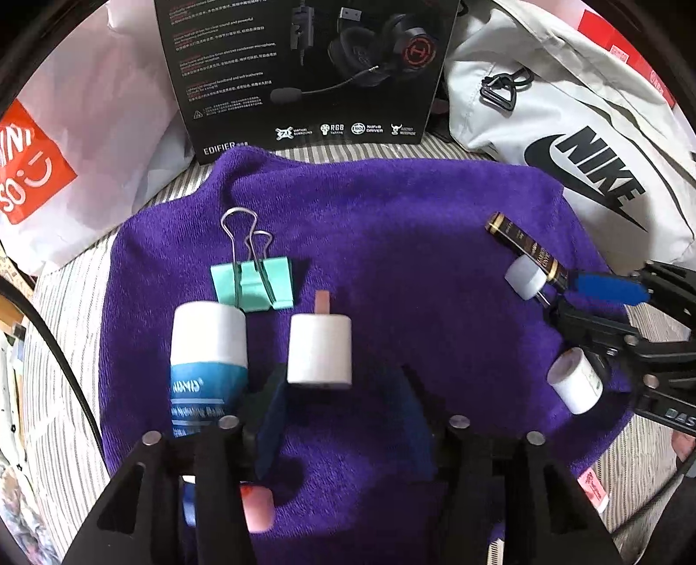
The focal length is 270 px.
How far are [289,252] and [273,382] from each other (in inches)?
3.28

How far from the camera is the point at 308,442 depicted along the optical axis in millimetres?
109

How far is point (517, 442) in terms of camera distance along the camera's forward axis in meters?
0.06

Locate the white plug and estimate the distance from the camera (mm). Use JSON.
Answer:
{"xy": [320, 349], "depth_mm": 105}

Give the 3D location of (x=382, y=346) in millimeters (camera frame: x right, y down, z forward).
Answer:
(18, 32, 134)

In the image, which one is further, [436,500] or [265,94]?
[265,94]

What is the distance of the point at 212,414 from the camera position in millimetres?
83

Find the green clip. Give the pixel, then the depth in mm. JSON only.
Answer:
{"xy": [252, 283], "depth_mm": 130}

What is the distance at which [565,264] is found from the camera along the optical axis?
0.551ft

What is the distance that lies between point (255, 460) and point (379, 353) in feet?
0.28

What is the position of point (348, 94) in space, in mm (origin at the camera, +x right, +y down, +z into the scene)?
(1, -151, 177)

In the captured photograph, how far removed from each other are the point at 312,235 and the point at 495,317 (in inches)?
4.90

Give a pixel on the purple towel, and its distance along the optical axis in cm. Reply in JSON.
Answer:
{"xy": [392, 226], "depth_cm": 17.1}

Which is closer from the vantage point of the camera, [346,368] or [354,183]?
[346,368]

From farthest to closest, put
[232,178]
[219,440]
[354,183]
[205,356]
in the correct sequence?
1. [354,183]
2. [232,178]
3. [205,356]
4. [219,440]

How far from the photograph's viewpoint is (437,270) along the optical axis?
0.16 meters

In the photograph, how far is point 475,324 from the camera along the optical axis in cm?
14.3

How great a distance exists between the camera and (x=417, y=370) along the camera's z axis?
0.423 feet

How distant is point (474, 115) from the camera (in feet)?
0.63

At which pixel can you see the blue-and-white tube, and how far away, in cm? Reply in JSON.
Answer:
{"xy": [208, 353], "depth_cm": 9.3}
